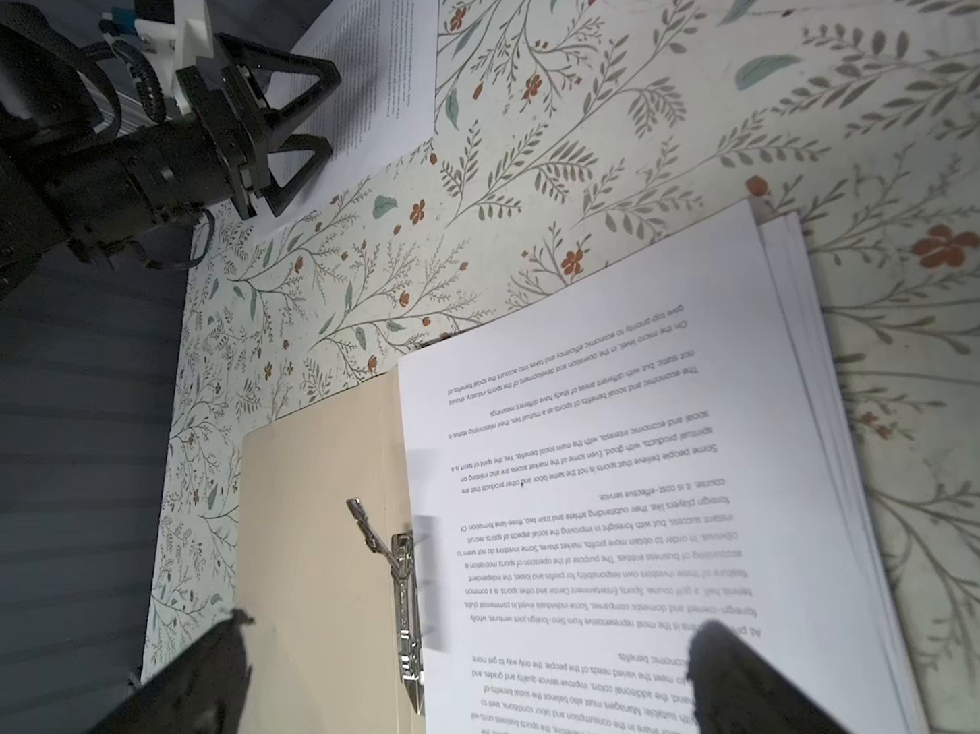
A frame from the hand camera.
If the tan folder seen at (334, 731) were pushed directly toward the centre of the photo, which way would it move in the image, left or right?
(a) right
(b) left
a
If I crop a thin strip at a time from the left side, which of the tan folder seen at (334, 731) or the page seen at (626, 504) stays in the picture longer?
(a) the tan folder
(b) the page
b
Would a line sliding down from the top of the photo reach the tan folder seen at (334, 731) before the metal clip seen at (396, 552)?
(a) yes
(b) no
b
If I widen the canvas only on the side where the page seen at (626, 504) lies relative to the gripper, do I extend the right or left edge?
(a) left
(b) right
b
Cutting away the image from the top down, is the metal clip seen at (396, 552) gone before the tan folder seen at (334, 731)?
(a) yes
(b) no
a
